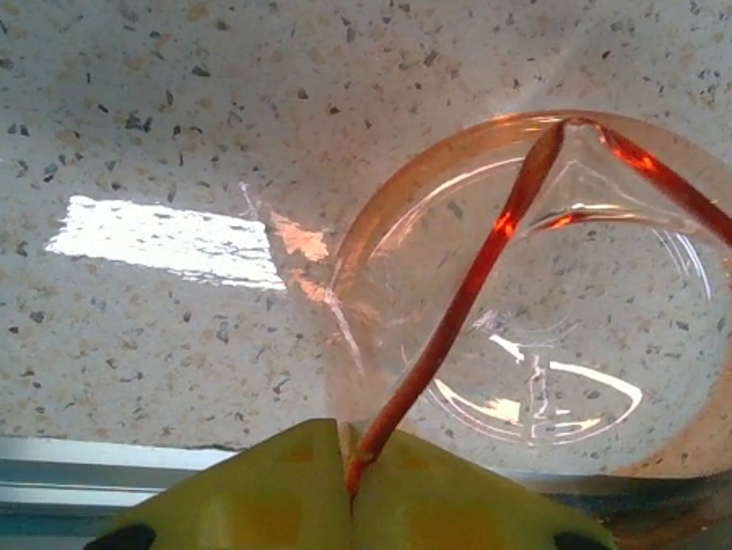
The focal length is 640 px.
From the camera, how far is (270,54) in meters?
0.135

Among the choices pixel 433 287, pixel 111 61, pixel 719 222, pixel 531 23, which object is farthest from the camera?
pixel 719 222

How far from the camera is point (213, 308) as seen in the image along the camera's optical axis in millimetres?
160

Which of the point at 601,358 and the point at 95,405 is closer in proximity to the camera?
the point at 95,405

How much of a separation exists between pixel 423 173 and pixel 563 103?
39mm

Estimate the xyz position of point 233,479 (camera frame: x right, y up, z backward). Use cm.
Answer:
(-1.5, -2.3, -7.4)

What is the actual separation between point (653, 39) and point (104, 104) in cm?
13.3

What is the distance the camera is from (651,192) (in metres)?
0.190

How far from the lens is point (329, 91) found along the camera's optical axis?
0.142 m

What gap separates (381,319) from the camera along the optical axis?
182mm

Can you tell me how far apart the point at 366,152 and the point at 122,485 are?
0.115m

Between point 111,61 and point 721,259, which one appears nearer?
point 111,61

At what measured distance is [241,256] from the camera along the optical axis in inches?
6.11

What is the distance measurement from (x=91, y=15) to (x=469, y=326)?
0.425ft

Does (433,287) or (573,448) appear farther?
(573,448)

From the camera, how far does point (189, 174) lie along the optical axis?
14.3 centimetres

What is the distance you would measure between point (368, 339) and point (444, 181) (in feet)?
0.163

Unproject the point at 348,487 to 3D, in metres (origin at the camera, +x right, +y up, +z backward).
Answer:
(-0.002, -0.024, -0.075)

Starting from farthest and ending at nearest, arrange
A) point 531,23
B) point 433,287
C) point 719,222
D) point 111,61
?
point 719,222 → point 433,287 → point 531,23 → point 111,61

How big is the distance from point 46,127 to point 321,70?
0.061m

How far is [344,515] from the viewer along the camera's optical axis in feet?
0.229

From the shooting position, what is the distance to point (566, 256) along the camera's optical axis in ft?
0.625

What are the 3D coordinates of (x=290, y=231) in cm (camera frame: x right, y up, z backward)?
(-1.9, 1.1, -15.6)
